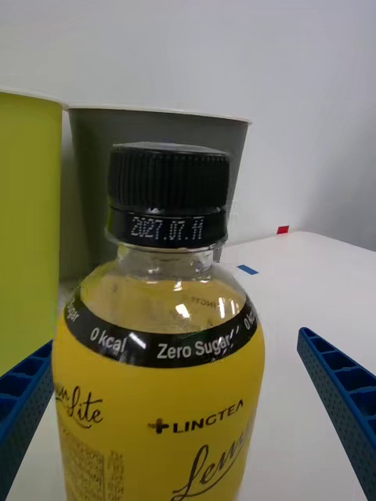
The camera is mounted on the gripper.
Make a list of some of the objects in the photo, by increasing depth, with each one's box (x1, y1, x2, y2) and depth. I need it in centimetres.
1. yellow-green cup: [0, 89, 62, 375], 20.5 cm
2. dark gray cup: [69, 107, 249, 268], 27.3 cm
3. blue tape: [237, 265, 258, 275], 53.8 cm
4. red tape: [277, 225, 289, 235], 72.6 cm

